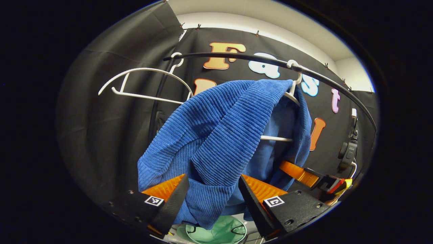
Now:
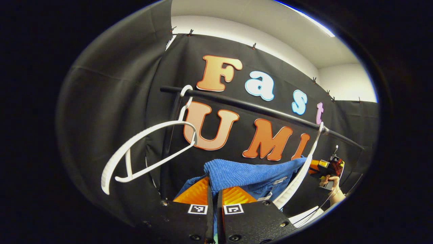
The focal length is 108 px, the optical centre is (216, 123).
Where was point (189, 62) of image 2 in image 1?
[199, 49]
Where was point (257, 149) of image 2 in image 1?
hidden
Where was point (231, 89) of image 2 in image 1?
[235, 67]
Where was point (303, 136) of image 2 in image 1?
[318, 121]
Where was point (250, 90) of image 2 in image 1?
[253, 68]
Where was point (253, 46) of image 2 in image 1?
[257, 33]
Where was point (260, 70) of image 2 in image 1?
[264, 52]
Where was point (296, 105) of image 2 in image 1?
[306, 85]
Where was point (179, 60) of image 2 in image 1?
[190, 48]
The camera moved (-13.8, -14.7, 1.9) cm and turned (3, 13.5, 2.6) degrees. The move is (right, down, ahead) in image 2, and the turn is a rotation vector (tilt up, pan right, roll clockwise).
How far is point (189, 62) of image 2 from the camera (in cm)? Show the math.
In image 1: (199, 49)
Lens distortion: too large to triangulate
Depth ~ 60.7 cm
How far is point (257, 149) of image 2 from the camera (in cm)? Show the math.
In image 1: hidden, so can't triangulate
Depth ~ 68.2 cm
